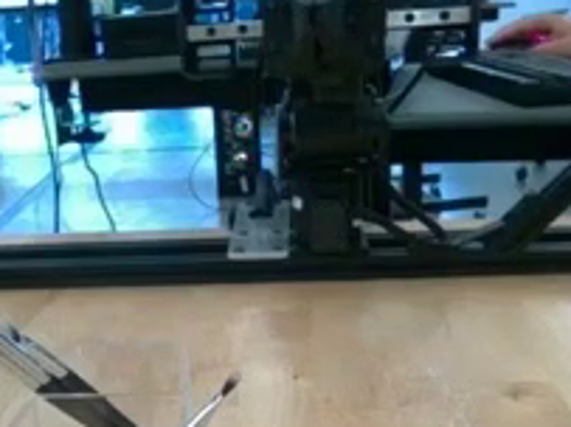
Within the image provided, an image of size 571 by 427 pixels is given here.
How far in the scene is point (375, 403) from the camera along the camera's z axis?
54.4 centimetres

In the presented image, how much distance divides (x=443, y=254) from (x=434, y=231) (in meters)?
0.025

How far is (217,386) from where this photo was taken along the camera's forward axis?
573 mm

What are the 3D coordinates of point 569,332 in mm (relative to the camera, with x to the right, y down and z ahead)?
(192, 83, 640)

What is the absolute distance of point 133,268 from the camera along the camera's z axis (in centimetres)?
77.3

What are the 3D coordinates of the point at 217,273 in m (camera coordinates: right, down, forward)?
(-0.058, 0.052, 0.770)

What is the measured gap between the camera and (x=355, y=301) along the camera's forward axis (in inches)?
28.01

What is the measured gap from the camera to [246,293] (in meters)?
0.743

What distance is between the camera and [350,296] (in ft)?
2.383

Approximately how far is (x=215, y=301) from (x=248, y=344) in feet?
0.295

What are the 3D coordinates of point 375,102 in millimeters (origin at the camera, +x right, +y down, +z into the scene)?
(67, -84, 736)

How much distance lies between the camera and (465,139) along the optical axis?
1.110 m

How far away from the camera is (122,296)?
0.746m

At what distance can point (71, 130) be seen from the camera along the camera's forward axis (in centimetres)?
128.9
